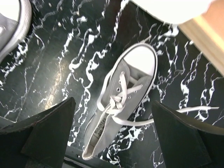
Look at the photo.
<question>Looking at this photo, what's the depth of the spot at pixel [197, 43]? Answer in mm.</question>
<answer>About 305mm.</answer>
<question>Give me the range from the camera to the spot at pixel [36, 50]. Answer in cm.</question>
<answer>About 31.6cm.</answer>
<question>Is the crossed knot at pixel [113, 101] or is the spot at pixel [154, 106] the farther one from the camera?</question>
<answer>The crossed knot at pixel [113, 101].</answer>
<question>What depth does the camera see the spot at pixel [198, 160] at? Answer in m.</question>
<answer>About 0.069m.</answer>
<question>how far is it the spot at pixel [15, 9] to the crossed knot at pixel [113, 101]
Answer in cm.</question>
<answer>About 27.0cm.</answer>
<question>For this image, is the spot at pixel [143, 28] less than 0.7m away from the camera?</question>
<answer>Yes.</answer>
